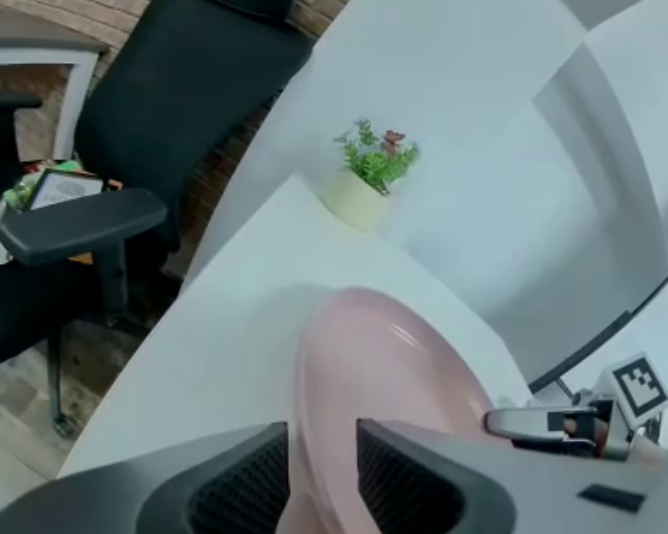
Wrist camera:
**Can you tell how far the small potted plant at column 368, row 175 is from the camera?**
Depth: 44.1 cm.

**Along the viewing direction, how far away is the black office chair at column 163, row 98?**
The black office chair at column 163, row 98 sits about 46.3 cm away.

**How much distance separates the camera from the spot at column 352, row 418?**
It's roughly 16.1 cm from the lens.

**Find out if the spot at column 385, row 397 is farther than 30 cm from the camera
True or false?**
False

